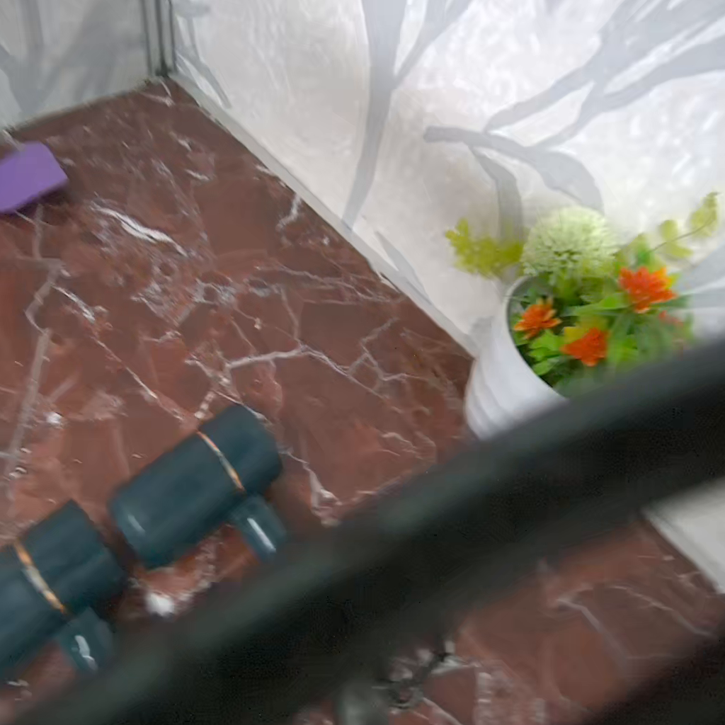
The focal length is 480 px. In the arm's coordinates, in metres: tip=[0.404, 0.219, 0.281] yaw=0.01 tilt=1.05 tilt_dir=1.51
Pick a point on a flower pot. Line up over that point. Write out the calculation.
Flower pot: pixel (505, 393)
Spot straight below the gripper: (248, 720)
Offset right in the picture ≈ 0.186 m
Offset up in the picture ≈ 0.203 m
Picture right, in the arm's axes = (cos(yaw), sin(yaw)) = (cos(0.01), sin(0.01)) = (1.000, 0.010)
Picture up, in the arm's axes = (-sin(yaw), cos(yaw)) = (-0.010, 1.000)
Move = offset right × picture right + offset up × picture up = 0.186 × (1.000, 0.010) + 0.203 × (-0.010, 1.000) = (0.184, 0.205) m
New position = tip + move = (0.404, 0.219) + (0.184, 0.205) = (0.588, 0.424) m
Distance to move = √(0.184² + 0.205²) = 0.275 m
Lined up before the move (within 0.02 m)? 0.275 ≥ 0.02, so no
